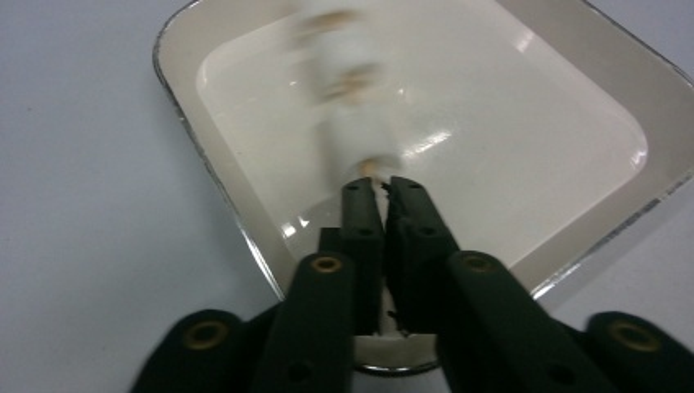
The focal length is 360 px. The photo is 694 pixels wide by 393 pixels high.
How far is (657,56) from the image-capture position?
12.2 cm

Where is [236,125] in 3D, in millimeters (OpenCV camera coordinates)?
(-42, -27, 133)

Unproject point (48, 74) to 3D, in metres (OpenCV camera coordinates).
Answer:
(-0.125, -0.051, 0.147)

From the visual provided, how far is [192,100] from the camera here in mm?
133

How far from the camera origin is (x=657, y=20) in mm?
157

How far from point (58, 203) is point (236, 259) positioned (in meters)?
0.068

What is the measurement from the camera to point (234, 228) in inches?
4.64

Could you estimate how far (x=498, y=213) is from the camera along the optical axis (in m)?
0.118

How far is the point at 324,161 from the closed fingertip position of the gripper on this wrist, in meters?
0.030

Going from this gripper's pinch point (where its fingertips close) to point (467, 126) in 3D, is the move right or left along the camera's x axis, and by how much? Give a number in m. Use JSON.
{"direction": "right", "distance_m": 0.035}

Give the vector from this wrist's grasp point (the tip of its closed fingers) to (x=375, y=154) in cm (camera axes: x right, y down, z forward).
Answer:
(0.1, -2.3, 1.4)

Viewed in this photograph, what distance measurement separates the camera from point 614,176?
123 millimetres

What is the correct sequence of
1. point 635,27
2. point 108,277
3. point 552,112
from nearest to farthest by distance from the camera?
point 108,277 → point 552,112 → point 635,27

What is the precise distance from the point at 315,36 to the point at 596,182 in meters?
0.122

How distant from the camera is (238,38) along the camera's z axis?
0.151 meters

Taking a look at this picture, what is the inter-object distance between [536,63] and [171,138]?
14.8 centimetres

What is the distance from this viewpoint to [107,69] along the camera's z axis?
5.82 inches

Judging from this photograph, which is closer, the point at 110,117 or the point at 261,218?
the point at 261,218

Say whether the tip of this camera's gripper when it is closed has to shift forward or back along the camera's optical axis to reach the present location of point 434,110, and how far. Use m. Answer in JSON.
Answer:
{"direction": "forward", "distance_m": 0.022}

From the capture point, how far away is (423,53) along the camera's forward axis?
14.8cm

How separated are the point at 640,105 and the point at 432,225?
4.27 inches

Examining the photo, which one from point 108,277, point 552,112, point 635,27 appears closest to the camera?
point 108,277

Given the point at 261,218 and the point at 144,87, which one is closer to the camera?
the point at 261,218

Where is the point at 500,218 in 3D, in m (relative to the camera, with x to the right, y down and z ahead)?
(0.051, 0.007, 0.117)

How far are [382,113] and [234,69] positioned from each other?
0.208 feet

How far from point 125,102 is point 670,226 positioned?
203 mm
